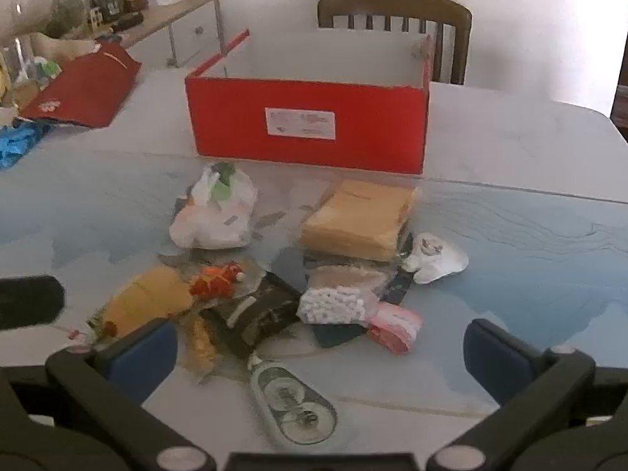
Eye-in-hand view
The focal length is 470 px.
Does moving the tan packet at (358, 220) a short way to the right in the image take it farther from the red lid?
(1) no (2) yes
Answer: 2
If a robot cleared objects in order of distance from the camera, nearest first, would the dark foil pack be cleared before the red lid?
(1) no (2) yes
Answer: 2
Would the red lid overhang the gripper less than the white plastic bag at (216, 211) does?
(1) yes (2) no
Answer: 2
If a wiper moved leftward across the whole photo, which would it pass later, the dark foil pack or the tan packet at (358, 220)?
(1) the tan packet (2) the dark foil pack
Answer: 2
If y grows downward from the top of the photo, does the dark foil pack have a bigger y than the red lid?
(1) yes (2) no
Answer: 1
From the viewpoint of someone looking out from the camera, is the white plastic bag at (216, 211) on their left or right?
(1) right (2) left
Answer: 2
